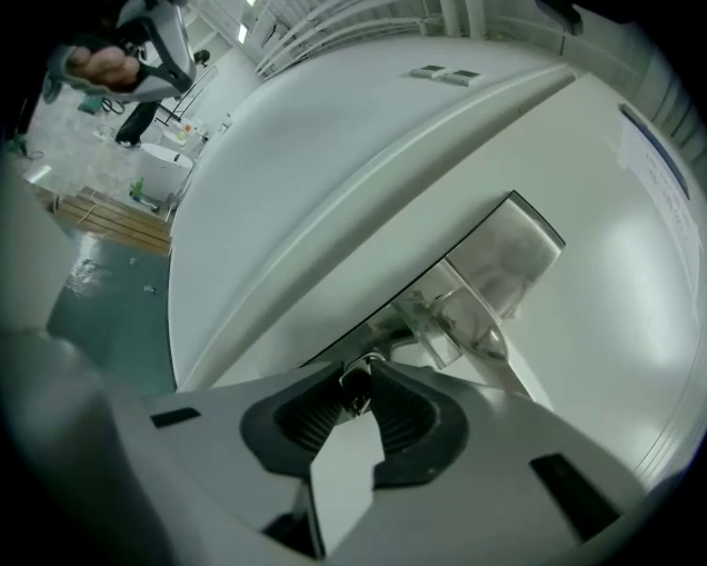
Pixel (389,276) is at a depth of 15 cm.
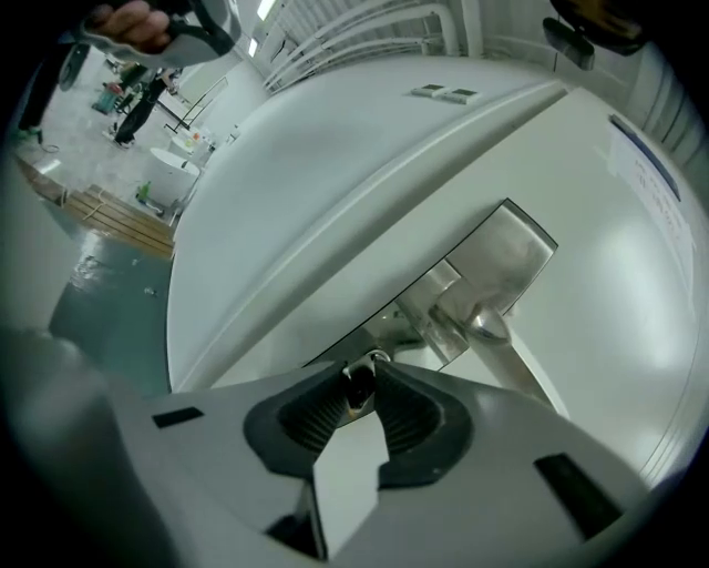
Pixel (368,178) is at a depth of 26 cm.
